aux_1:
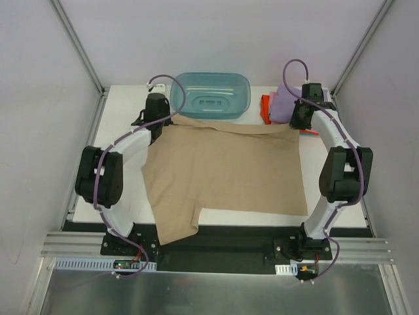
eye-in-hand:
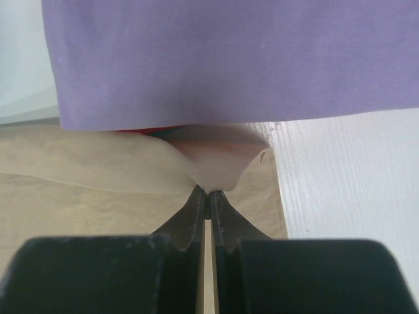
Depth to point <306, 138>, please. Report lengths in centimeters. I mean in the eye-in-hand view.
approximately 24.7 centimetres

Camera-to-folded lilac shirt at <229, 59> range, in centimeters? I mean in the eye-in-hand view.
approximately 15.1 centimetres

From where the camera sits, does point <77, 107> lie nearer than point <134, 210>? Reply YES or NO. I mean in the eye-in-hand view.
YES

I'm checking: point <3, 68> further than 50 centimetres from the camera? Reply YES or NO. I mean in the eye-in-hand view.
NO

